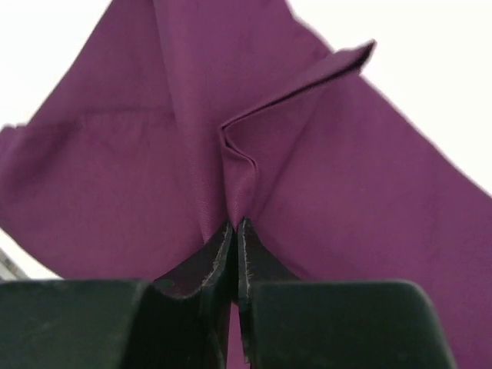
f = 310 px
[request] If you want to line up with the cloth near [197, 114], is it a left or a right move?
Options: left | right
[reply] left
[request] what's the forward distance to the cloth from the fingertips along the gripper's pointing direction
Options: 13.8 in | 27.6 in | 3.4 in | 6.9 in
[reply] 3.4 in
